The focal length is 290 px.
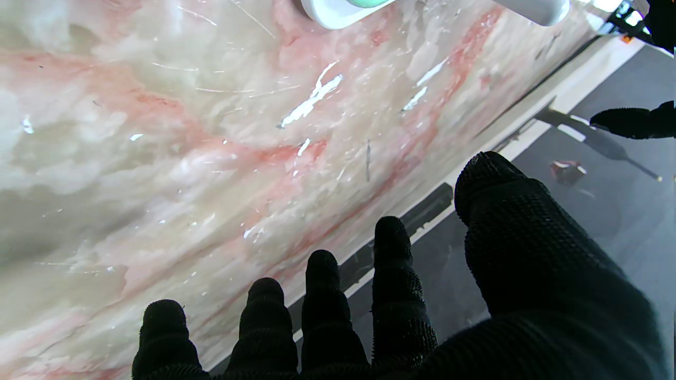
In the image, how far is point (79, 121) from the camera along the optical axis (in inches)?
4.50

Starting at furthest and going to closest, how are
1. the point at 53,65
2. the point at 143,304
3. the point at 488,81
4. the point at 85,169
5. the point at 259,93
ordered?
the point at 488,81 → the point at 143,304 → the point at 259,93 → the point at 85,169 → the point at 53,65

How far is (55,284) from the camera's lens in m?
0.164

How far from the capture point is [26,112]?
3.97 inches

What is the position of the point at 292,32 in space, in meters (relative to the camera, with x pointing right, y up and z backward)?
(-0.021, 0.084, -0.151)

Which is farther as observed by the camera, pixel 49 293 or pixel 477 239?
pixel 49 293

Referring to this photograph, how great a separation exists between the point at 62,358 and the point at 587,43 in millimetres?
1160

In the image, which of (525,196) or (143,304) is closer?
(525,196)

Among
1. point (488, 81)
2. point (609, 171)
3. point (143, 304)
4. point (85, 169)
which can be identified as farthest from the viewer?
point (609, 171)

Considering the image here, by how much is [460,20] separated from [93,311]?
37.5 centimetres

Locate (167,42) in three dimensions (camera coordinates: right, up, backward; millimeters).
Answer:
(-67, 61, -115)

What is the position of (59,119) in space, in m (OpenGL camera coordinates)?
(-0.105, 0.028, -0.109)

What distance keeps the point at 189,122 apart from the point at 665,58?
110.9cm

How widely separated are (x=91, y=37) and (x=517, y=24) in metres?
0.431

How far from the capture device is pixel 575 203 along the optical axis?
1.850ft

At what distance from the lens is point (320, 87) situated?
19.6 cm

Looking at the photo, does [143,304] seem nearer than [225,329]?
Yes

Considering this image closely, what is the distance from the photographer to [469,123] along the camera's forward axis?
544mm

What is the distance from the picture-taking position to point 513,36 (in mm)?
375

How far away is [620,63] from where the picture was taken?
71.2 centimetres

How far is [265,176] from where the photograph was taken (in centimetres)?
22.7

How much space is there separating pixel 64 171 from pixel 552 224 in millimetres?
177

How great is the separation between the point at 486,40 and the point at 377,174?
0.662 ft
